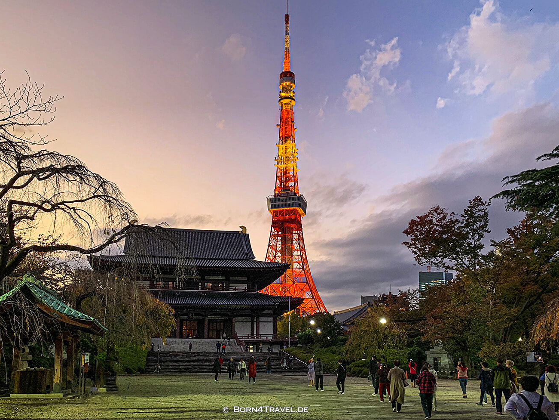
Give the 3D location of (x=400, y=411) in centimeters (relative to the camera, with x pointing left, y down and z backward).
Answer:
(-319, 532, -1338)

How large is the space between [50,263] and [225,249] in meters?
40.5

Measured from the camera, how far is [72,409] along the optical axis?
493 inches

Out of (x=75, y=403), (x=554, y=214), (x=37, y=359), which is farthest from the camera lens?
(x=37, y=359)

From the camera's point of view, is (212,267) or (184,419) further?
(212,267)

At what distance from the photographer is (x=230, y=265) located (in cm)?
5328

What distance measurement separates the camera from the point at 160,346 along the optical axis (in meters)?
44.9

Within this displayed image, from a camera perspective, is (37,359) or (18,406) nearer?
(18,406)

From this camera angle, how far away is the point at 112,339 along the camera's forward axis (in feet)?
74.7

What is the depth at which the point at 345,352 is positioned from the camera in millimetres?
37067

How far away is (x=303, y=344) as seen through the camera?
175 feet

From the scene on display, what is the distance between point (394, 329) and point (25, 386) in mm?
23802

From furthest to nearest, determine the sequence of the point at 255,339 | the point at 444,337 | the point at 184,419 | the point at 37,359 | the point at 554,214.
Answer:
the point at 255,339 > the point at 444,337 > the point at 37,359 > the point at 554,214 > the point at 184,419

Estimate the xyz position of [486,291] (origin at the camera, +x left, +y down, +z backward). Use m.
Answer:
(-12.45, 4.88, -30.54)

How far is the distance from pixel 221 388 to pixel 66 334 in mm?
7659

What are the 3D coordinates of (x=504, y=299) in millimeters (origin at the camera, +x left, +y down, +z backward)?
(-15084, 5980, -33985)

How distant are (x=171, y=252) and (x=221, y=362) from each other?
89.4 feet

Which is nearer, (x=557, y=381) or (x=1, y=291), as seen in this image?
(x=557, y=381)

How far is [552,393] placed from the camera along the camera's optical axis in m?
11.5

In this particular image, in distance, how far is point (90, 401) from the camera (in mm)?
14910

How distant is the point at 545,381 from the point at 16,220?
11711 mm

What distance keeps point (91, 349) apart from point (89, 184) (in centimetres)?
1635

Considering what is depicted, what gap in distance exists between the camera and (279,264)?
2119 inches
